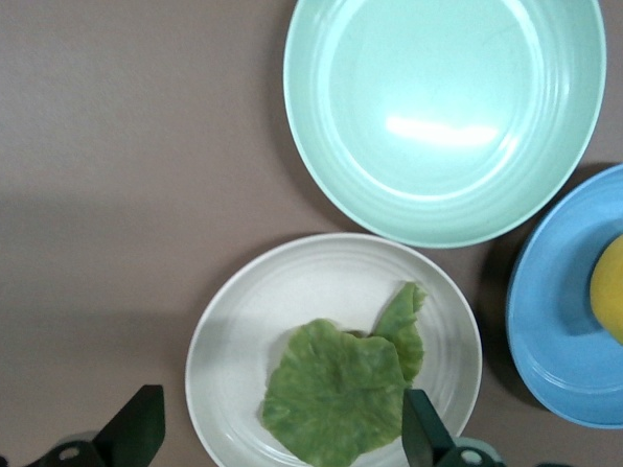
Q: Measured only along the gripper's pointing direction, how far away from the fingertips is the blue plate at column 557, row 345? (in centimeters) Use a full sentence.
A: In the pointing direction, the distance still to close between the jaws and the blue plate at column 557, row 345 is 14.2 centimeters.
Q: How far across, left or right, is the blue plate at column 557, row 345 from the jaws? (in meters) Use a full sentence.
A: The arm's lateral step to align the jaws with the blue plate at column 557, row 345 is 0.200 meters right.
